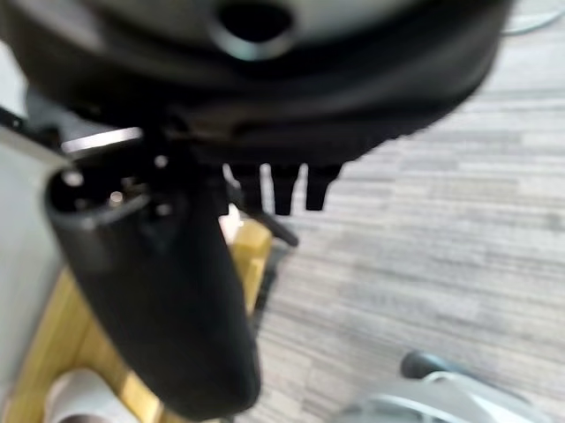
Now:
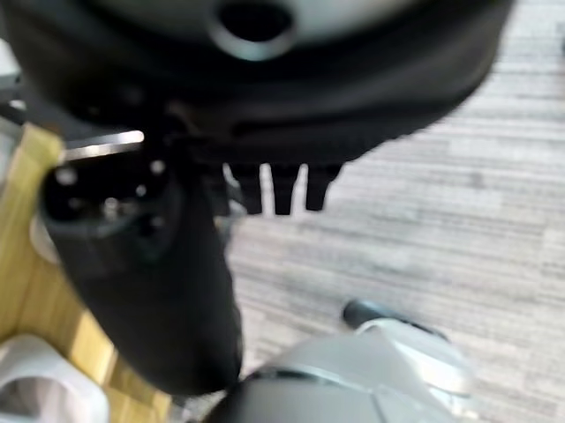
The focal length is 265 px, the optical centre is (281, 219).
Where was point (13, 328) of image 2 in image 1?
[72, 360]
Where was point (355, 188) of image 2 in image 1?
[410, 227]
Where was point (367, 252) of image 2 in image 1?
[428, 298]
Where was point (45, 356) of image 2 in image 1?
[99, 392]
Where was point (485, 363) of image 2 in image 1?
out of view
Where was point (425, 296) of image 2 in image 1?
[500, 353]
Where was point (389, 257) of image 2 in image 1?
[455, 306]
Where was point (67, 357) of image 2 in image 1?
[119, 395]
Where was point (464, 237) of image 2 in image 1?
[545, 286]
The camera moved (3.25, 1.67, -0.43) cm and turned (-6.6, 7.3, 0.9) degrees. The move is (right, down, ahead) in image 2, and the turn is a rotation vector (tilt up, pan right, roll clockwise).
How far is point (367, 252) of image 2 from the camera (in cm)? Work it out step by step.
Same point in image 1: (428, 298)
Lens distortion: small
With the camera's turn undone = (428, 298) rotated by (6.6, -7.3, -0.9) degrees = (384, 260)
Shift in x = 384 - 367 = 17 px
Pixels from centre = 384 - 281 = 103 px
Depth = (focal length * move right - pixels from centre * move ahead) / shift = (265 * 3.25 - 103 * (-0.43)) / 17 = (861.25 - (-44.29)) / 17 = 905.54 / 17 = 53.3 cm
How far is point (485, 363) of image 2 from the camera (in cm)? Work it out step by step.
Same point in image 1: out of view, so can't triangulate
Estimated depth: about 43.7 cm
